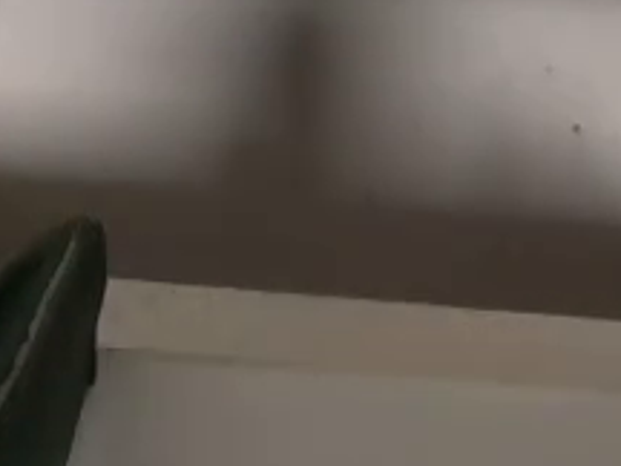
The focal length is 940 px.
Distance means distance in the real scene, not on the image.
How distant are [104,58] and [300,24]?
0.062 meters

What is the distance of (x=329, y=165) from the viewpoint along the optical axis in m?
0.293

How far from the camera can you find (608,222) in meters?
0.282

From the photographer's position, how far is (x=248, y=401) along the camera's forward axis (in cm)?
13.8

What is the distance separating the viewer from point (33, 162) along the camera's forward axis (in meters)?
0.300

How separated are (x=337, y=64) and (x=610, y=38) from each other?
0.091 meters

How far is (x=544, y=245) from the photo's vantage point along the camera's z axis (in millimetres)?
281

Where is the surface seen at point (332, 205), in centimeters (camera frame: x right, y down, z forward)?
(0.7, -0.8, 28.9)

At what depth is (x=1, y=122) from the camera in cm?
30.4

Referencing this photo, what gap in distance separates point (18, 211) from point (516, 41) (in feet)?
0.544

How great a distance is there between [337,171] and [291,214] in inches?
0.76

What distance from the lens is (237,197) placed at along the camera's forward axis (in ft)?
0.959

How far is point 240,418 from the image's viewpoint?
13.7 centimetres

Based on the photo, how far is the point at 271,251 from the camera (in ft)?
0.942

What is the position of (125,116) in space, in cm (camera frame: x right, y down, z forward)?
(-5.6, -3.6, 30.1)

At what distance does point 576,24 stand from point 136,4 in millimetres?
143

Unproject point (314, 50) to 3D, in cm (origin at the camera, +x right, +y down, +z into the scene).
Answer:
(0.2, -5.8, 30.6)
